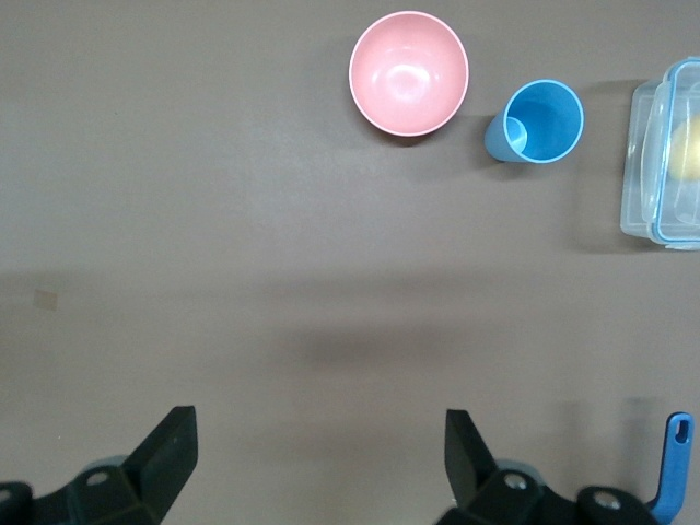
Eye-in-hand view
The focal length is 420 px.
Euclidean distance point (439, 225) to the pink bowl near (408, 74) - 7.4 inches
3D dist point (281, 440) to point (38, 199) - 17.7 inches
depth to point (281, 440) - 23.0 inches
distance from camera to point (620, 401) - 22.9 inches
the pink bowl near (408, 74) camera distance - 20.1 inches
